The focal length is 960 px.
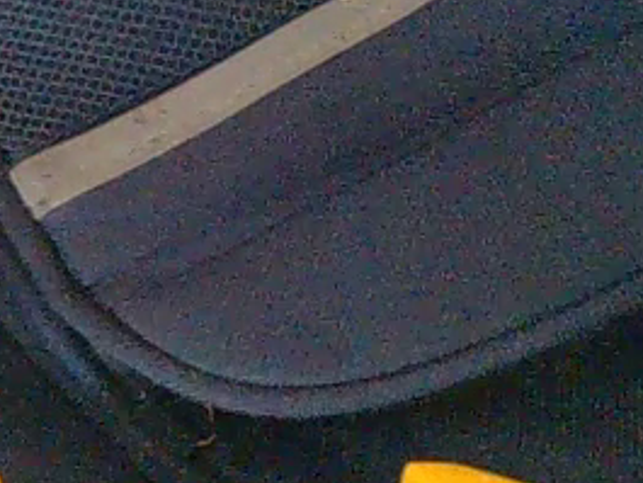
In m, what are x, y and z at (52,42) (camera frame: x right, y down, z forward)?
(-0.044, -0.032, 0.151)

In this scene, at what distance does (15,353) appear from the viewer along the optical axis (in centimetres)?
15.2

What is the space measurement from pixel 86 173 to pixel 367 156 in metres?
0.043

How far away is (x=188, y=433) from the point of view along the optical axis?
14.6cm

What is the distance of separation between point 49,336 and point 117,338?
0.012 metres

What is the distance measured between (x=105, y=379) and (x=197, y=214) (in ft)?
0.095

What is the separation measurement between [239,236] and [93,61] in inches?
1.47

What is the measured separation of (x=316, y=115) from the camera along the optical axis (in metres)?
0.143

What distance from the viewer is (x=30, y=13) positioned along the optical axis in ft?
0.497

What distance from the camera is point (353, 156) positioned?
144 mm

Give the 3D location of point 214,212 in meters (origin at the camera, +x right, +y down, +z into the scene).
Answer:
(-0.016, -0.004, 0.144)

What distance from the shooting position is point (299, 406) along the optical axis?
13.7 cm

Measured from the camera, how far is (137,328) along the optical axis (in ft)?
0.463

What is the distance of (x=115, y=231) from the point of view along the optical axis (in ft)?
0.468

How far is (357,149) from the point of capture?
0.472ft

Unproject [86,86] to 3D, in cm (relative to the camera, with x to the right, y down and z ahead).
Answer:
(-3.8, -2.5, 14.9)
